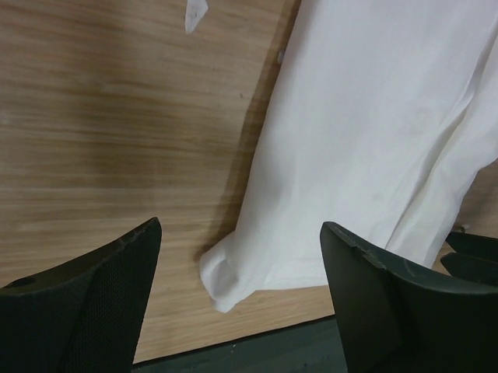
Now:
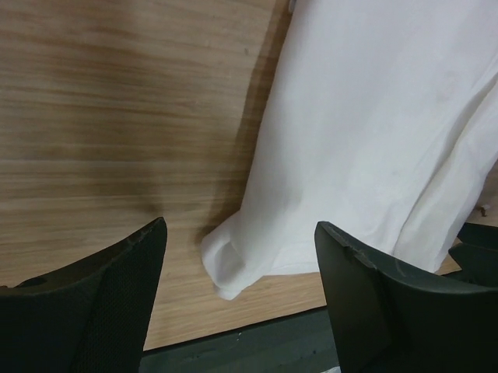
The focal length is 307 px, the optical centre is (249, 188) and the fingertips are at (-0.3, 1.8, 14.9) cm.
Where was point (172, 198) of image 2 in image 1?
[174, 220]
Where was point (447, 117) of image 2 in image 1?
[422, 148]
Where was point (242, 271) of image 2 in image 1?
[236, 285]
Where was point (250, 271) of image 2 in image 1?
[244, 285]
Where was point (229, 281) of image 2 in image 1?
[225, 295]
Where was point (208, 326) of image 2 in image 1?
[205, 338]
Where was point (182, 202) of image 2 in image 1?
[183, 223]
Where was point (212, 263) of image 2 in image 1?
[209, 278]
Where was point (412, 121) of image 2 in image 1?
[390, 152]
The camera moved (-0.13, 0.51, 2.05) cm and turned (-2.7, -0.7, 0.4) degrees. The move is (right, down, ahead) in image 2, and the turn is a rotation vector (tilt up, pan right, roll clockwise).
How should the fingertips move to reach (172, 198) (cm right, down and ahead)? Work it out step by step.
In image 1: (174, 220)
Lens distortion: small
Without the rotation = (174, 220) rotated by (2.7, 0.7, -0.4) degrees = (178, 206)
Shift in y = 206 - 198 = 8 px, too small to triangulate
Depth ≈ 15.2 cm
Right of the camera = (x - centre x) · depth / focal length = (172 - 249) · 15.2 / 307 = -3.8 cm
Down from the camera = (y - centre y) · depth / focal length = (198 - 188) · 15.2 / 307 = 0.5 cm
From the fingertips = (right, down, depth) - fingertips = (-3.8, 0.5, 15.2) - (-0.3, 1.8, 14.9) = (-3.5, -1.3, 0.3) cm
Would the fingertips close on that exact spot? maybe
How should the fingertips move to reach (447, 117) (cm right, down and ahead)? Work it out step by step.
In image 1: (422, 148)
Lens distortion: small, but the point shifts too little to triangulate reliably
Depth ≈ 21.0 cm
Right of the camera ≈ 13.8 cm
Down from the camera ≈ -4.9 cm
From the fingertips = (right, down, depth) - fingertips = (13.8, -4.9, 21.0) - (-0.3, 1.8, 14.9) = (14.1, -6.7, 6.1) cm
Would the fingertips close on that exact spot? no
